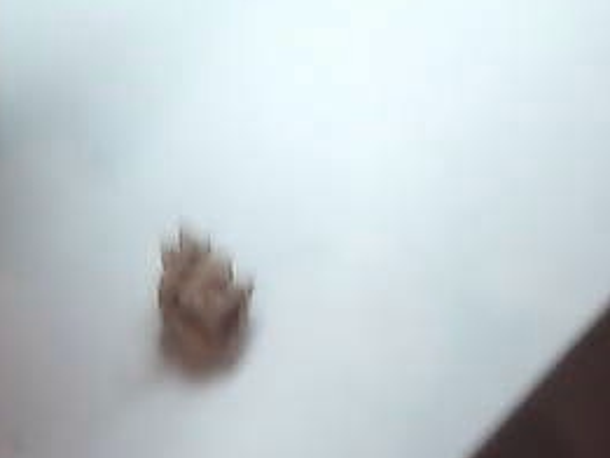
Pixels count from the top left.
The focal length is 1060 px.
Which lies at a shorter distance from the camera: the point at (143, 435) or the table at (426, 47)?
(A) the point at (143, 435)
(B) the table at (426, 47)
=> (A) the point at (143, 435)
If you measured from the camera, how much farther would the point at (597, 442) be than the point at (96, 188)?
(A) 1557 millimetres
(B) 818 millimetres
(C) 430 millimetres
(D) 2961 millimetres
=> (B) 818 millimetres
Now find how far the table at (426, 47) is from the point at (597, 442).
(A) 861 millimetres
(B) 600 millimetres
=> (A) 861 millimetres
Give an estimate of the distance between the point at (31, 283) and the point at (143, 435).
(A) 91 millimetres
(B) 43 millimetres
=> (A) 91 millimetres
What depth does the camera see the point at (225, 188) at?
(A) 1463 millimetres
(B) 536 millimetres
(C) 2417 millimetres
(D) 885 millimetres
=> (B) 536 millimetres
